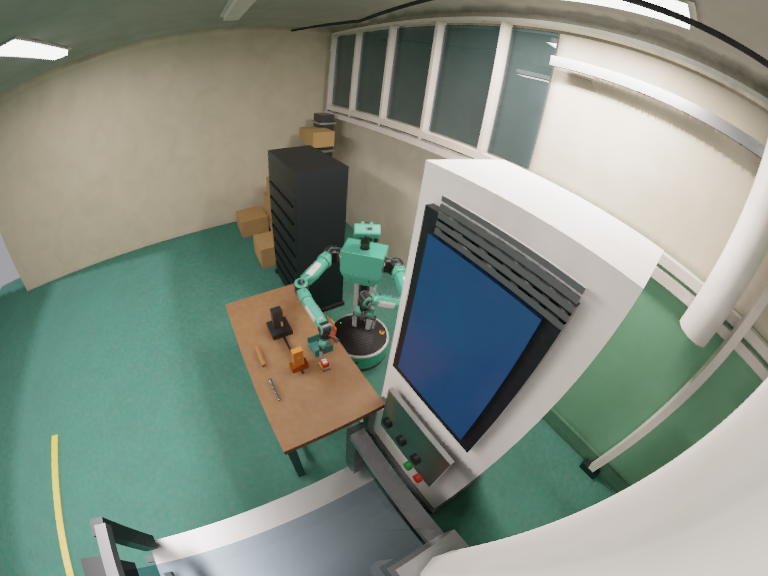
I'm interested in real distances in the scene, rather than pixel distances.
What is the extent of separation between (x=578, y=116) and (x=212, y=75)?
15.243 ft

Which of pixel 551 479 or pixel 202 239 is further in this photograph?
pixel 202 239

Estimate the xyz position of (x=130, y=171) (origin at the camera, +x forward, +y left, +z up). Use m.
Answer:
(3.311, 3.857, 1.773)

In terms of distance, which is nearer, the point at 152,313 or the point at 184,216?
the point at 152,313

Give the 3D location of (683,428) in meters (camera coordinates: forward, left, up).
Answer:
(1.352, -2.274, -1.067)

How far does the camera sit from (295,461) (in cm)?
177.4

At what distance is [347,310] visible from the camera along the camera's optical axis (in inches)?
139.36

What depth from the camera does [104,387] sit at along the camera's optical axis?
213.6cm

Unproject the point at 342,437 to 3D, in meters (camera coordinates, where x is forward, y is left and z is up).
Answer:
(2.331, 0.345, -1.242)

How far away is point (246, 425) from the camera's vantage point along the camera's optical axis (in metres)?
2.27

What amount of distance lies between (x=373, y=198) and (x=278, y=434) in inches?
138.41

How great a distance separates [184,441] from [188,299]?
191.7 centimetres

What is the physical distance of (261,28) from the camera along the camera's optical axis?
10.432 feet

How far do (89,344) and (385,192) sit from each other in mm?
4396

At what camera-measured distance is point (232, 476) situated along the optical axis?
188.9 cm

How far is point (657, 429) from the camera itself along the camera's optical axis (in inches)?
61.40

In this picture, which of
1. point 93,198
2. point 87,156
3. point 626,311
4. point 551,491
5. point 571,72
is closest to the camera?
point 626,311

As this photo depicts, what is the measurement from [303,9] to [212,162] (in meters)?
2.76

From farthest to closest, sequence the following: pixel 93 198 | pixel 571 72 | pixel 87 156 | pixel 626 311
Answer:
pixel 93 198 → pixel 87 156 → pixel 571 72 → pixel 626 311

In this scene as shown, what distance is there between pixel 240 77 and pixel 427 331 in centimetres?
471.1

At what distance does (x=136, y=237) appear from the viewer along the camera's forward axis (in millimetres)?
3921

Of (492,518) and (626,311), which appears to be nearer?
(626,311)

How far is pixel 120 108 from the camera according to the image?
2677 mm
